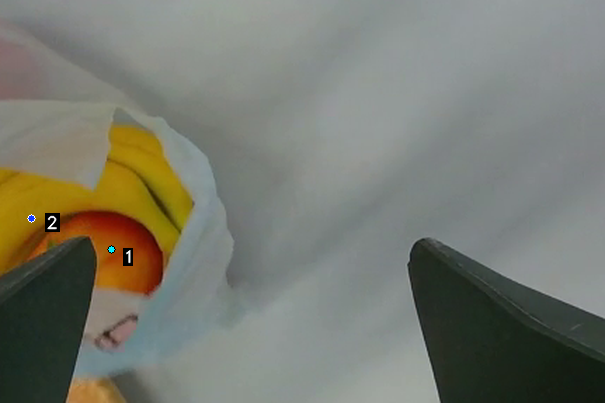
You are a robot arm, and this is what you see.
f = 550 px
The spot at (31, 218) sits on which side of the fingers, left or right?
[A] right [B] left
[B]

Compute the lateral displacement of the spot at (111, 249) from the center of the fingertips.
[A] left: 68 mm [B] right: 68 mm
[A]

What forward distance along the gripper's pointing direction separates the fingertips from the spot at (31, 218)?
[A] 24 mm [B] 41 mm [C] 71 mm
[C]

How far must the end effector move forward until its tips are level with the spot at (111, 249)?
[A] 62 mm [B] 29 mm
[A]

